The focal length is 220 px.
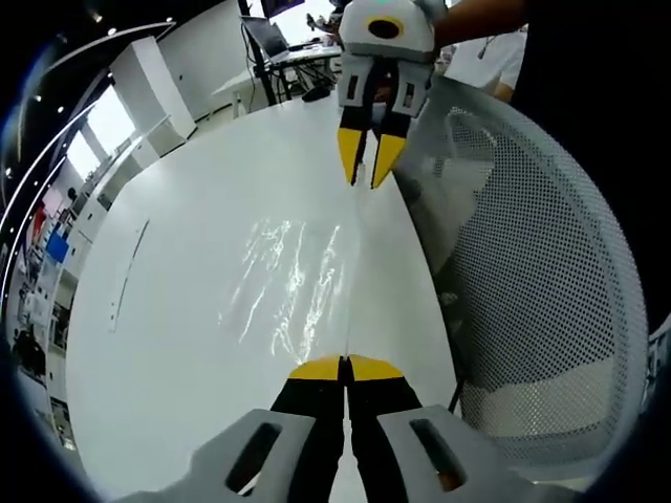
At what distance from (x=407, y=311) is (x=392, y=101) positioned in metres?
0.196

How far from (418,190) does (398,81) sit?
0.166m

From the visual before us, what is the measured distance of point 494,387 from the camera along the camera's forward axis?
5.51 inches

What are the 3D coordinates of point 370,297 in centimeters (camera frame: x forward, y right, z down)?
(22.4, 3.1, 4.8)

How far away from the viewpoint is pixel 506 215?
0.166 m

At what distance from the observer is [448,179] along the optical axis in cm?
23.6

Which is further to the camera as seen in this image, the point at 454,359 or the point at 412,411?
the point at 454,359

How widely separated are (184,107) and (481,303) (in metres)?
4.559

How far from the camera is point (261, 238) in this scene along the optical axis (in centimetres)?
29.1

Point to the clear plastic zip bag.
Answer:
(294, 288)

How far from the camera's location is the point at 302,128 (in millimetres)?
459

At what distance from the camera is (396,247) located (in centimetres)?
24.9

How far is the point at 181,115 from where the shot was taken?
8.329 feet

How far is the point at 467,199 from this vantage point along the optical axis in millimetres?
213

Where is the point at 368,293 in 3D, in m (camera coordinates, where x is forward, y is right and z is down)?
(0.226, 0.029, 0.045)

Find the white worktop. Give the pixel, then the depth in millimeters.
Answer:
(168, 346), 222 millimeters

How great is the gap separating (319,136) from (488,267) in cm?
39.5

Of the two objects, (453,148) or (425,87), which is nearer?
(425,87)

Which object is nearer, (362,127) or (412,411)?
(412,411)
